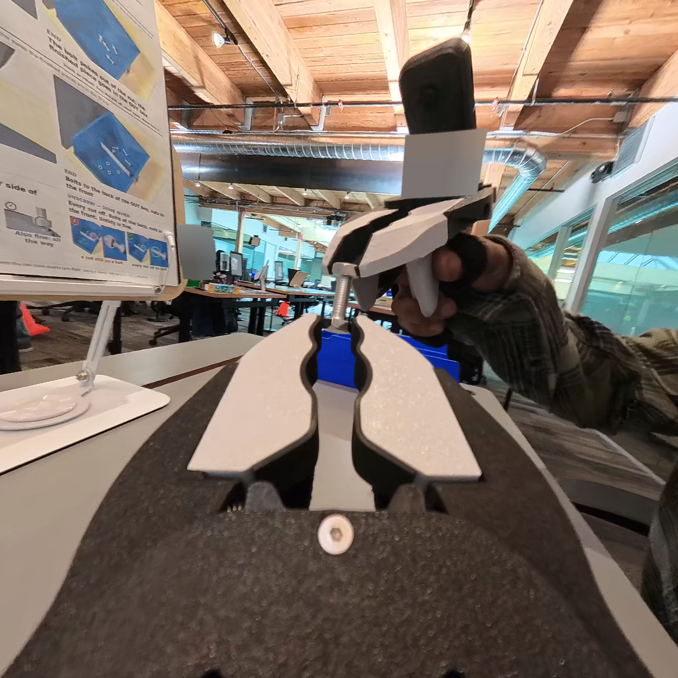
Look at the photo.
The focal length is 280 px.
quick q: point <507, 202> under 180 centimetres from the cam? No
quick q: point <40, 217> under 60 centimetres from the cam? Yes
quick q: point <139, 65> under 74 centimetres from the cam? Yes
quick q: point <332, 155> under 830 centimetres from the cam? Yes
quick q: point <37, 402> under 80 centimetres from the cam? Yes
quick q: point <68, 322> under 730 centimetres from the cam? Yes
